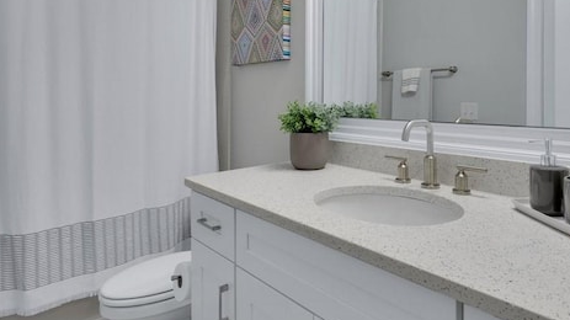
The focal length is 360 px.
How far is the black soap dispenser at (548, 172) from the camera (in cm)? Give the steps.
Edges: (549, 139), (541, 213)
Actual size: about 16.1 cm
Size in the image = sqrt((549 - 541)^2 + (213 - 139)^2) = 74 px
Distance from the camera = focal length * actual size / size in the image = 360 * 16.1 / 74 = 78.3 cm
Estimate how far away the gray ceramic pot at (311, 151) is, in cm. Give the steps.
Edges: (289, 151), (329, 151)
Actual size: about 14.3 cm
Size in the image = 329 - 289 = 40 px
Distance from the camera = focal length * actual size / size in the image = 360 * 14.3 / 40 = 128.7 cm
